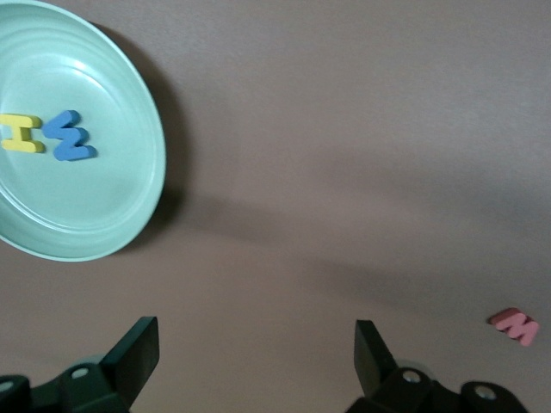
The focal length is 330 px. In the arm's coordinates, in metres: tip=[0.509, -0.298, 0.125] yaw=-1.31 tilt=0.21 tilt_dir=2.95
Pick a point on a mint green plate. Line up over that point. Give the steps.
Mint green plate: at (67, 210)
Going straight down, the gripper lands at: (280, 240)
Error right in the picture ≈ -0.190 m
Error up in the picture ≈ 0.027 m
Picture right, in the arm's axes = (cos(yaw), sin(yaw)) = (cos(-1.31), sin(-1.31)) = (0.258, -0.966)
Picture up, in the arm's axes = (-sin(yaw), cos(yaw)) = (0.966, 0.258)
Move = error right · picture right + error up · picture up = -0.190 · (0.258, -0.966) + 0.027 · (0.966, 0.258) = (-0.023, 0.191) m
New position = tip + move = (0.509, -0.298) + (-0.023, 0.191) = (0.486, -0.107) m
Distance to move = √((-0.023)² + 0.191²) = 0.192 m
Already lined up (within 0.02 m)? 0.192 ≥ 0.02, so no
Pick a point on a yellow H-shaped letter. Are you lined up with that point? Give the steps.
Yellow H-shaped letter: at (20, 124)
Going straight down, the gripper lands at: (280, 240)
Error right in the picture ≈ -0.213 m
Error up in the picture ≈ 0.103 m
Picture right, in the arm's axes = (cos(yaw), sin(yaw)) = (cos(-1.31), sin(-1.31)) = (0.258, -0.966)
Picture up, in the arm's axes = (-sin(yaw), cos(yaw)) = (0.966, 0.258)
Move = error right · picture right + error up · picture up = -0.213 · (0.258, -0.966) + 0.103 · (0.966, 0.258) = (0.045, 0.232) m
New position = tip + move = (0.509, -0.298) + (0.045, 0.232) = (0.554, -0.066) m
Distance to move = √(0.045² + 0.232²) = 0.236 m
Lined up (within 0.02 m)? 0.236 ≥ 0.02, so no
